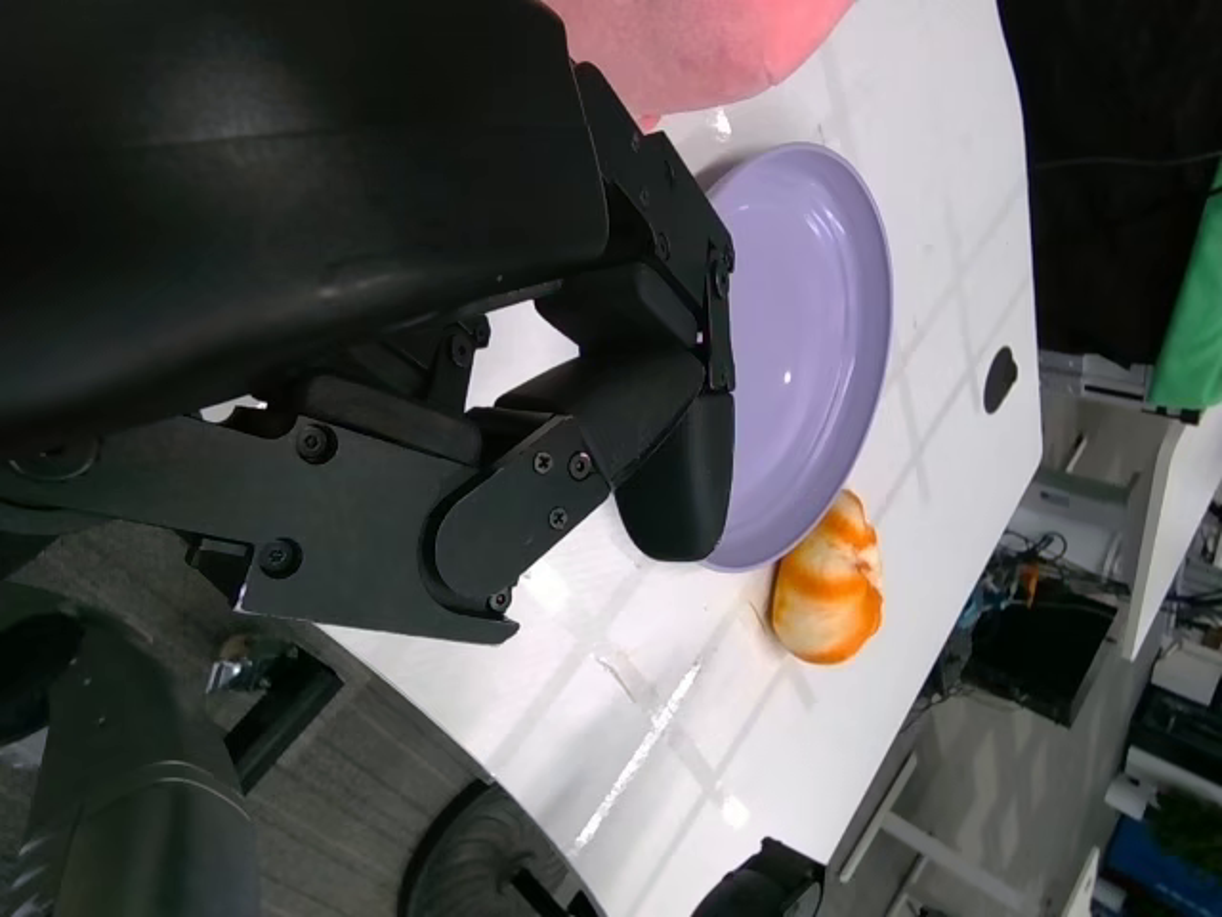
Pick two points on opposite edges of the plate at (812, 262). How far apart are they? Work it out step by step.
Real span: about 20.3 cm
Opposite edges: (798, 542), (802, 145)
Apparent span = sqrt((802 - 798)^2 + (542 - 145)^2) = 397 px
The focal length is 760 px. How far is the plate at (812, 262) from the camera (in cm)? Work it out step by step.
Distance from the camera = focal length * real span / apparent span = 760 * 20.3 / 397 = 38.9 cm
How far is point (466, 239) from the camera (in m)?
0.073
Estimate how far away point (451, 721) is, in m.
0.302
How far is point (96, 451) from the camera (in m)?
0.067
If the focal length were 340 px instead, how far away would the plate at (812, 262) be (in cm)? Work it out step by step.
Distance from the camera = focal length * real span / apparent span = 340 * 20.3 / 397 = 17.4 cm
